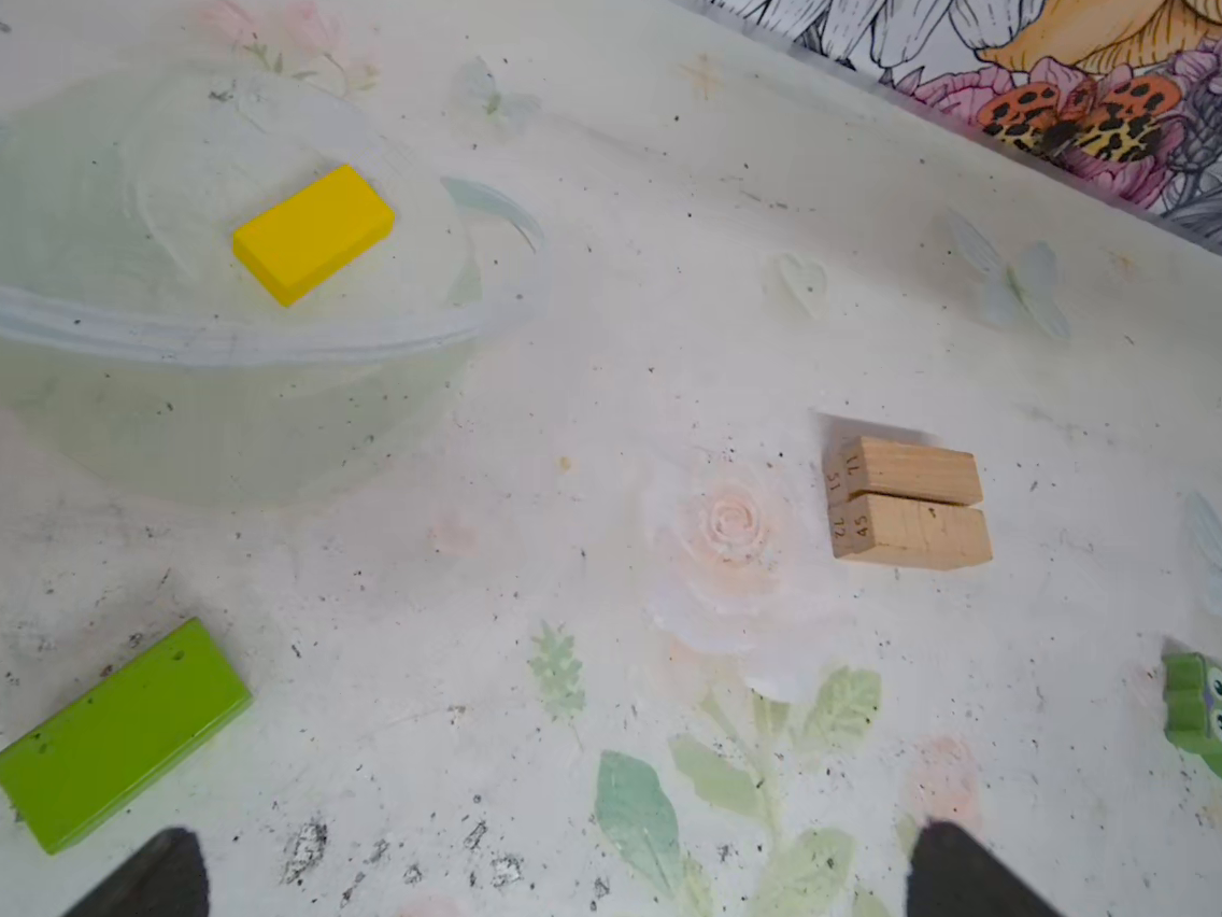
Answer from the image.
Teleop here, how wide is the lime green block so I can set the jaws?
3.0 cm.
